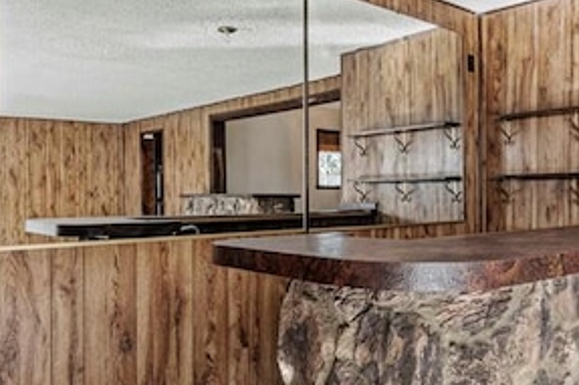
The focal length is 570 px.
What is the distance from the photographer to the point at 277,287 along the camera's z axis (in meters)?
2.85

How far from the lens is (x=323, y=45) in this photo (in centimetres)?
317

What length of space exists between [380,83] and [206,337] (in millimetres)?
1819

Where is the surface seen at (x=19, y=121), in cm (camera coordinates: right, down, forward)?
(-93, -25, 227)

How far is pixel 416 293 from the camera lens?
1352 millimetres

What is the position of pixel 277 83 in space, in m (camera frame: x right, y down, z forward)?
(-0.04, -0.57, 3.08)

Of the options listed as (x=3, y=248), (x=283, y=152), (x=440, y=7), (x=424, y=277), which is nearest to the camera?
(x=424, y=277)

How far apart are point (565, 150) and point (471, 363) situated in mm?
2344

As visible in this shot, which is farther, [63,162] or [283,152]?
[283,152]

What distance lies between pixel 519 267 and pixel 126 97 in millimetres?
1806

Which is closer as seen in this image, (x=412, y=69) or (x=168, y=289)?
(x=168, y=289)

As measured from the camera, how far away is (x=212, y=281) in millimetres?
2706

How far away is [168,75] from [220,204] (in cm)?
62

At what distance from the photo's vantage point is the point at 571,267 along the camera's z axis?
56.4 inches

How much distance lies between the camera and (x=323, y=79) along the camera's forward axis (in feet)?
10.6

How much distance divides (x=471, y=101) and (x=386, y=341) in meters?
2.65

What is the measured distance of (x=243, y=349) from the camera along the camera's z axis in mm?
2781

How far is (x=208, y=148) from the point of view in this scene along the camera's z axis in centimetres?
277

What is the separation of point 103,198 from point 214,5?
1.06 metres

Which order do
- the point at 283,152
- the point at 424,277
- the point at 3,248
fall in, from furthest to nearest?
the point at 283,152 → the point at 3,248 → the point at 424,277

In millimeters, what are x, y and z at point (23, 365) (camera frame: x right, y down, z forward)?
(-910, 618, 2252)

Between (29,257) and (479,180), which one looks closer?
(29,257)

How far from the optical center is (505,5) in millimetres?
3607
